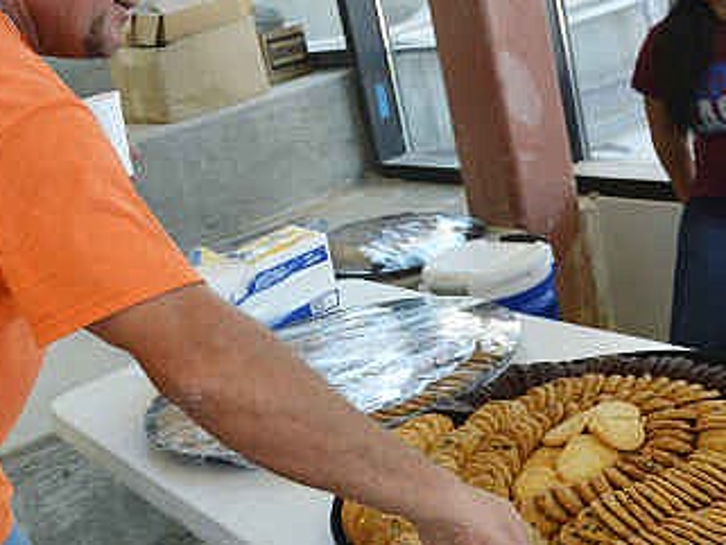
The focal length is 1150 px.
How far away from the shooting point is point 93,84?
395cm

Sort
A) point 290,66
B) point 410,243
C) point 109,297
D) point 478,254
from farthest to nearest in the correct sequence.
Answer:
point 290,66
point 410,243
point 478,254
point 109,297

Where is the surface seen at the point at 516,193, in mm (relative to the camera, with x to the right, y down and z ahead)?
(347, -182, 2691)

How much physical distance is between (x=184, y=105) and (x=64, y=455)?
1384mm

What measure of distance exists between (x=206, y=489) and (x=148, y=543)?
1152 millimetres

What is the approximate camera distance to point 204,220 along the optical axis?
3.25 m

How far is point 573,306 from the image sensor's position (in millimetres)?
2825

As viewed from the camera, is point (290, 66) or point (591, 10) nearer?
point (591, 10)

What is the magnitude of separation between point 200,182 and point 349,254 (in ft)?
2.62

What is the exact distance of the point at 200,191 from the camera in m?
3.22

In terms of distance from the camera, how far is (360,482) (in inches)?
35.1

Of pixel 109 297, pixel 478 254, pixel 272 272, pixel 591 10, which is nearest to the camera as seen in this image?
pixel 109 297

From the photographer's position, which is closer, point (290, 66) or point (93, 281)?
point (93, 281)

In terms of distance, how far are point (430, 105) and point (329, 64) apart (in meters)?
0.37

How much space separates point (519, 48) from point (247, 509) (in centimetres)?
169

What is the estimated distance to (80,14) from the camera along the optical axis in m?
1.09

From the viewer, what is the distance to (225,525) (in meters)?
1.17

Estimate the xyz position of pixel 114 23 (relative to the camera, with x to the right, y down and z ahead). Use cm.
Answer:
(-25, -25, 112)

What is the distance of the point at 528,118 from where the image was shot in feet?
8.75

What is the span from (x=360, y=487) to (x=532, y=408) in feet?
1.18

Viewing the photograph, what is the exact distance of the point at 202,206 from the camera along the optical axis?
3241 mm

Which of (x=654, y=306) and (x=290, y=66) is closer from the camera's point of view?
(x=654, y=306)

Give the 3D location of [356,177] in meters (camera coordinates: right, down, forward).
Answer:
(-0.02, -0.29, 3.57)
